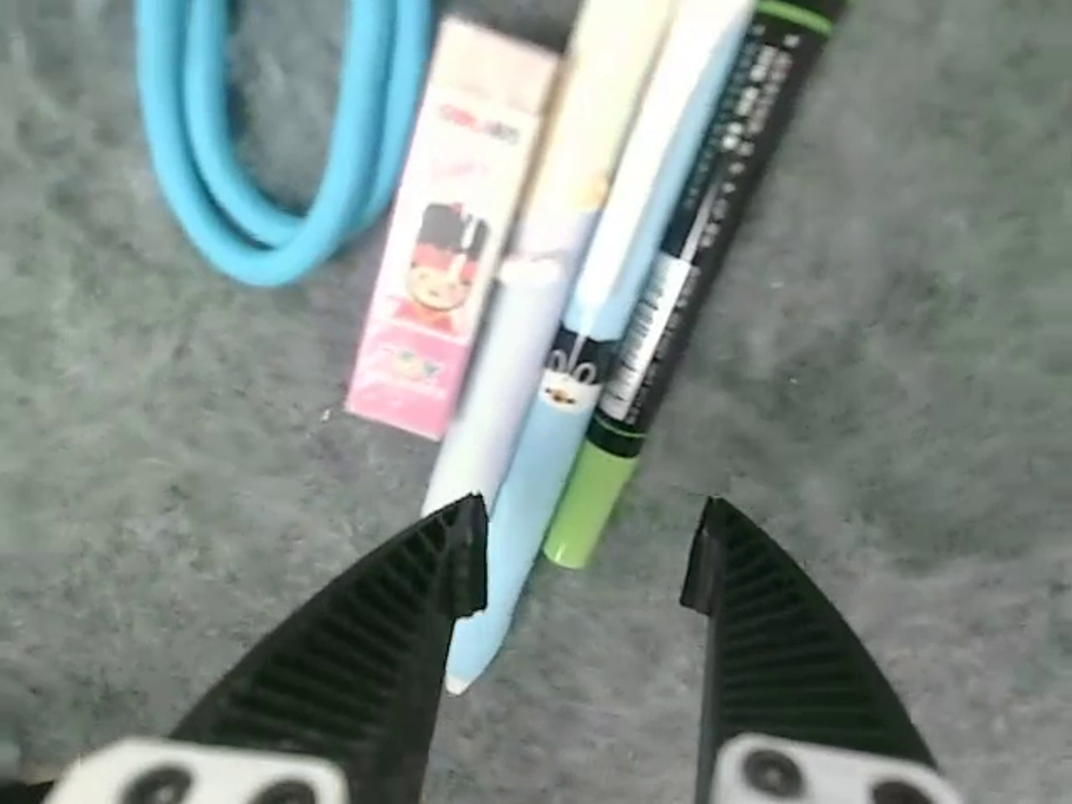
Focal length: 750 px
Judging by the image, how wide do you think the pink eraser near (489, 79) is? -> 0.6 inches
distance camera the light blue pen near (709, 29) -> 4.3 inches
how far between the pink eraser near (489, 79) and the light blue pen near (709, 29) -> 1.3 inches
